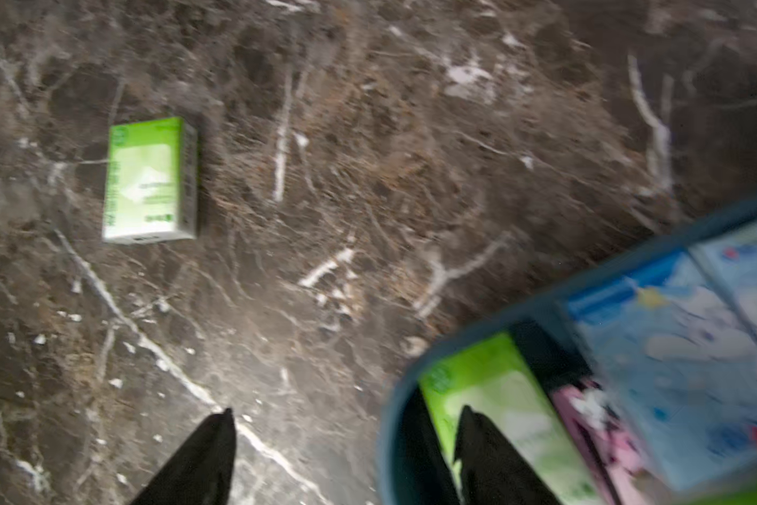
Suppose a bug flipped the camera feed horizontally. Would the blue cartoon pack near (711, 408) then show up to the left or right of the green pack near (152, 149)?
1) left 2) right
1
If the blue cartoon pack near (711, 408) were moved to the opposite side of the gripper, would it then be to the left of the gripper from the camera's view?
1) no 2) yes
2
Suppose the photo fades out column by column, beginning on the right. Is the green pack near (152, 149) gone before the middle of the picture?
1) yes 2) no
2
